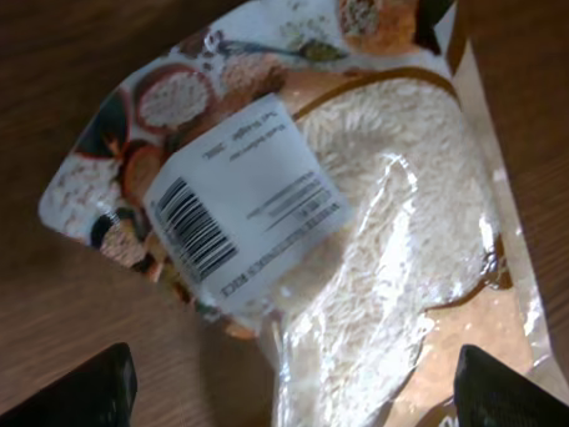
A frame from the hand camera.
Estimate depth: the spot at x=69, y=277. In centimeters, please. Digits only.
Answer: 12.3
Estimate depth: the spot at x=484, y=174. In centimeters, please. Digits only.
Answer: 13.9
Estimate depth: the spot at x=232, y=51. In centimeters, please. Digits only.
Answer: 11.2
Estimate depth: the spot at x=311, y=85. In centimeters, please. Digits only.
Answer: 11.0
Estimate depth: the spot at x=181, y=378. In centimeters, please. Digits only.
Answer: 13.8
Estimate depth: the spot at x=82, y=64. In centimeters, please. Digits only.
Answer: 11.6
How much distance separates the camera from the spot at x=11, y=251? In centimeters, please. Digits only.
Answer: 11.7
